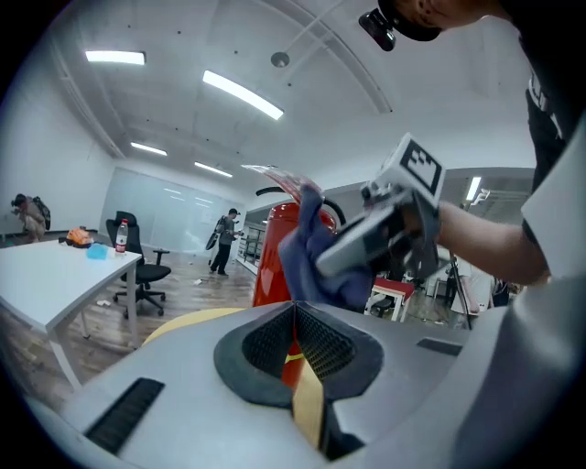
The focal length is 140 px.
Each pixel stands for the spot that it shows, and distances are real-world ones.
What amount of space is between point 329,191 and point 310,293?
2.568 m

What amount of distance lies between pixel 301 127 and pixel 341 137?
991mm

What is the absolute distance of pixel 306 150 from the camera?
3.069m

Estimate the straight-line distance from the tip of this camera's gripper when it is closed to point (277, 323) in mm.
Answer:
32

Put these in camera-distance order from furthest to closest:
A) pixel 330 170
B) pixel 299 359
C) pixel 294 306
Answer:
1. pixel 330 170
2. pixel 299 359
3. pixel 294 306

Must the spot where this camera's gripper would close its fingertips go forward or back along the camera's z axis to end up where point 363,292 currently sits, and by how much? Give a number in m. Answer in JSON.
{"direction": "forward", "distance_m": 0.030}

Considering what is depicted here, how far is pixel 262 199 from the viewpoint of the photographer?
4.482 m

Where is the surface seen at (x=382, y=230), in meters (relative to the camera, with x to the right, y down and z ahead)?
(0.090, -0.004, 0.127)

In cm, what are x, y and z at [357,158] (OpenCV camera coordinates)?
(106.6, -127.2, 201.9)

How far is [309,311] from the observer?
0.093 meters

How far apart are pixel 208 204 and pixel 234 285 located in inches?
132.42

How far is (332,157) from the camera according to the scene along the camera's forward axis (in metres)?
2.431

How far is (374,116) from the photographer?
1.773 metres

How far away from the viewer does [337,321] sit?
7.5cm

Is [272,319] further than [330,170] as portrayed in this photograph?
No

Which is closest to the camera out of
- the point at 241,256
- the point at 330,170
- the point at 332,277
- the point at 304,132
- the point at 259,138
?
the point at 332,277

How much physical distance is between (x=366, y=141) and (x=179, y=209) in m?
5.560

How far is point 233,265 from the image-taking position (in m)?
4.391

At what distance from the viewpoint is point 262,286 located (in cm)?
22.5

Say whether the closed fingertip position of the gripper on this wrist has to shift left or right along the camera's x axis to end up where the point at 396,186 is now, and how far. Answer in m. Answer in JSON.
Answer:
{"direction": "right", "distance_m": 0.105}

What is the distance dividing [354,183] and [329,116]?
160.2cm

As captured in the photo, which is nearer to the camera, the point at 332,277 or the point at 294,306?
the point at 294,306

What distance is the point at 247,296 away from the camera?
232.4 centimetres

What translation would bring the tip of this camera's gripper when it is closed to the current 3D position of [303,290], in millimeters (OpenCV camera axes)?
(3, 9, 36)

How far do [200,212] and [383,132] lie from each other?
5.491 meters

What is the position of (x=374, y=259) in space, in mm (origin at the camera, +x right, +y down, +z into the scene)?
(86, 27, 134)

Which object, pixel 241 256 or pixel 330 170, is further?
pixel 241 256
